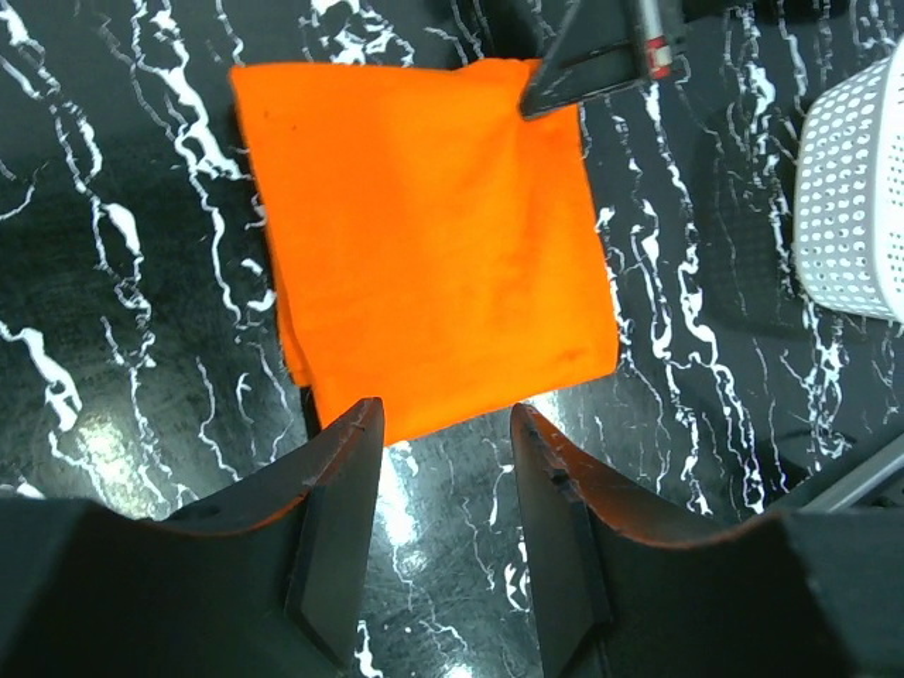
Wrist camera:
Q1. what's the forward distance to the white perforated basket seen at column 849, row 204 from the fingertips along the tool axis
A1. 27.5 centimeters.

Q2. How far do I need to slide sideways to line up with the white perforated basket?
A2. 30.5 centimeters right.

